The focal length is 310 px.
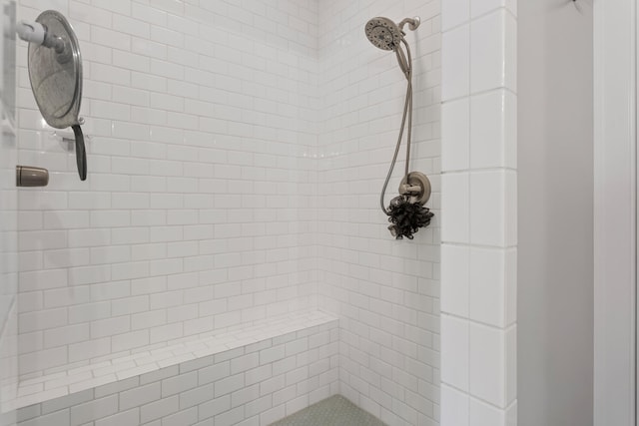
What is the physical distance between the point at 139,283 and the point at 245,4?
161 centimetres

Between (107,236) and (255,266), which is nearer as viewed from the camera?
(107,236)

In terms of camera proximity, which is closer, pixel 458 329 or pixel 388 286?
pixel 458 329

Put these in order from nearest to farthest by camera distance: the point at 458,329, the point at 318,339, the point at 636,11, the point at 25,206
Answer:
the point at 458,329, the point at 636,11, the point at 25,206, the point at 318,339

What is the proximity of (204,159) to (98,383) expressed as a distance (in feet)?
3.53

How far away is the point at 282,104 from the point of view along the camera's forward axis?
1.92 meters

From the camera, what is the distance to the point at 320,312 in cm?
198

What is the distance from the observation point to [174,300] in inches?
61.0

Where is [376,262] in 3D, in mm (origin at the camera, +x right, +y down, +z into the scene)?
(313, 272, 1686)

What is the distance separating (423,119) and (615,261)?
89cm

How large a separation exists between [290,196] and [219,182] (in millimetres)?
454

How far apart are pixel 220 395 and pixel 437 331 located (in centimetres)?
106

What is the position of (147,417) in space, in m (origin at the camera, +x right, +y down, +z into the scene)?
(-0.72, 0.85, 1.28)

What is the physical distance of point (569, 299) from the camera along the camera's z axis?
76cm

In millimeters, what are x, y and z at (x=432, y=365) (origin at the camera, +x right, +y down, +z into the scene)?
(519, 700, 1415)

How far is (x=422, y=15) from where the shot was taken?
1442 mm

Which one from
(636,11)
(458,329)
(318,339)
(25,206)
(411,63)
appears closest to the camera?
(458,329)

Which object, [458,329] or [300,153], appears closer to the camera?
[458,329]

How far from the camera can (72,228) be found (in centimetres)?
130

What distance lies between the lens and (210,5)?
64.9 inches

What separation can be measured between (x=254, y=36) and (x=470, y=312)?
186 centimetres

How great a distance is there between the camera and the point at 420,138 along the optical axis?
1.46 meters

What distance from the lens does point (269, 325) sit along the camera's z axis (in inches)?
69.6
